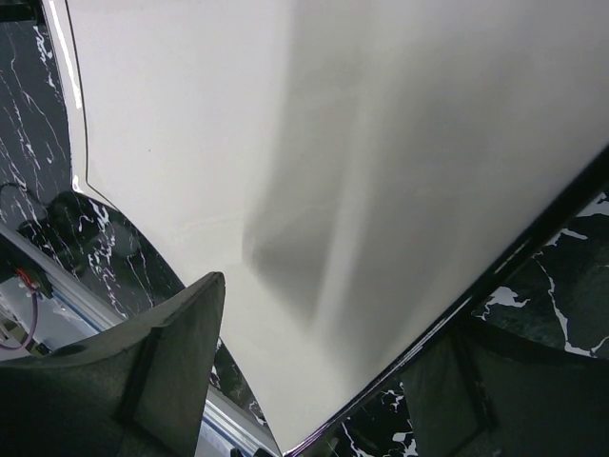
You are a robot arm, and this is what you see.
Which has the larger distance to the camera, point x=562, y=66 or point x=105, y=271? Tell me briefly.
Point x=105, y=271, by depth.
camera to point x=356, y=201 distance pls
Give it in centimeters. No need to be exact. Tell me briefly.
Depth: 15 centimetres.
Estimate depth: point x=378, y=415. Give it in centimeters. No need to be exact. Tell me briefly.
24 centimetres, roughly.
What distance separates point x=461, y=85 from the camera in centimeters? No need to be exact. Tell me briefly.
About 12 centimetres.
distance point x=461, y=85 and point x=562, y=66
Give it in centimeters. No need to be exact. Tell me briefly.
Just about 3 centimetres.
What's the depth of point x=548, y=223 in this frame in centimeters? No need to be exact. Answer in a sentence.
Its depth is about 12 centimetres.
